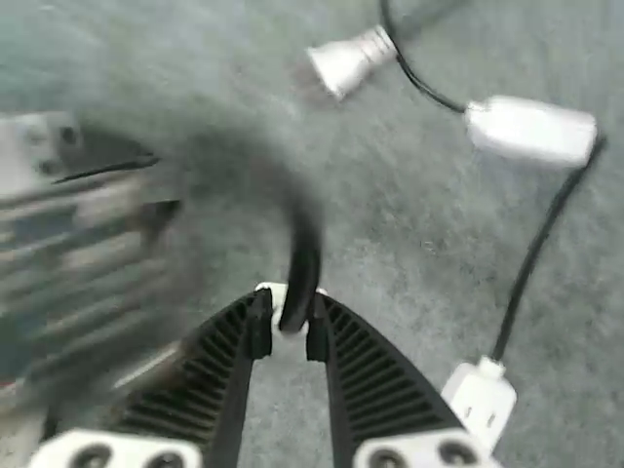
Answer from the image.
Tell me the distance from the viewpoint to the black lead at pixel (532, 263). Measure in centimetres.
Approximately 23.5 cm
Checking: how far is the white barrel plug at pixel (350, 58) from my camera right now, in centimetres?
Approximately 22.9 cm
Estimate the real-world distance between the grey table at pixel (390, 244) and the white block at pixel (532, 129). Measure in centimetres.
Approximately 8.6 cm
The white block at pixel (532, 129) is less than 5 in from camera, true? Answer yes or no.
No
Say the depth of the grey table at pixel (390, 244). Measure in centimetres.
Approximately 23.6 cm
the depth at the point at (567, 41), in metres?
Approximately 0.230 m
